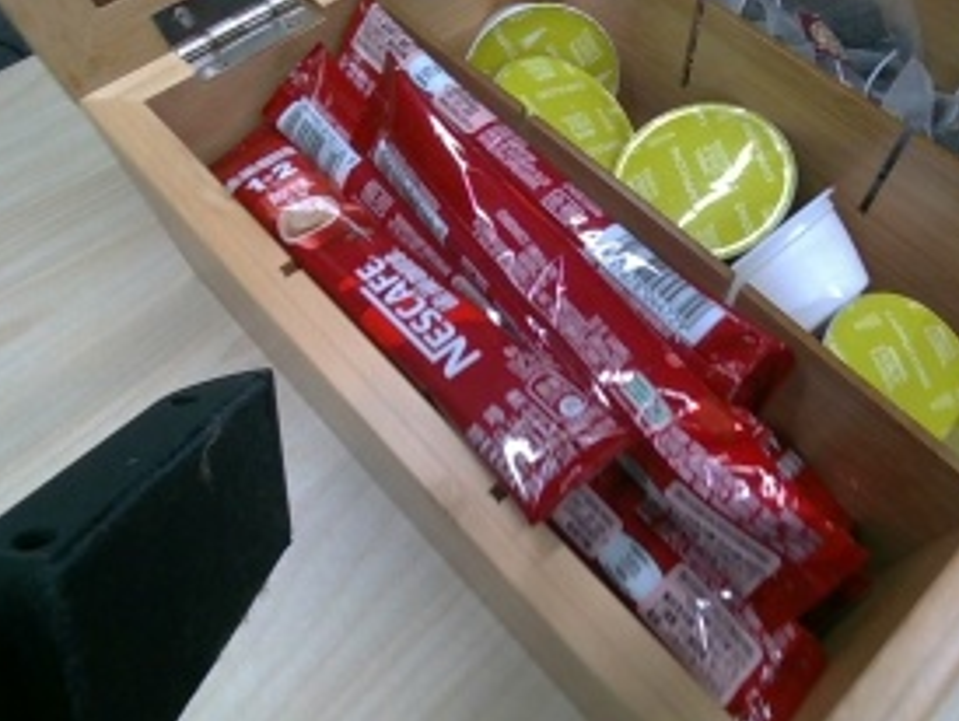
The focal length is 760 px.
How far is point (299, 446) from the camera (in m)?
0.23
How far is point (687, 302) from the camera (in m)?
0.17
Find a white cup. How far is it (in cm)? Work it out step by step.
Location: (803, 267)
Opposite edges: (768, 234), (830, 310)
Size in pixels = sqrt((830 - 768)**2 + (310 - 234)**2) = 98 px
Actual size ~ 2.6 cm
Depth = focal length * actual size / size in pixels = 760 * 2.6 / 98 = 20.2 cm
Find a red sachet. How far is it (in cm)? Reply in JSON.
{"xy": [533, 421], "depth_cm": 14.5}
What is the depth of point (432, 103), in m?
0.20
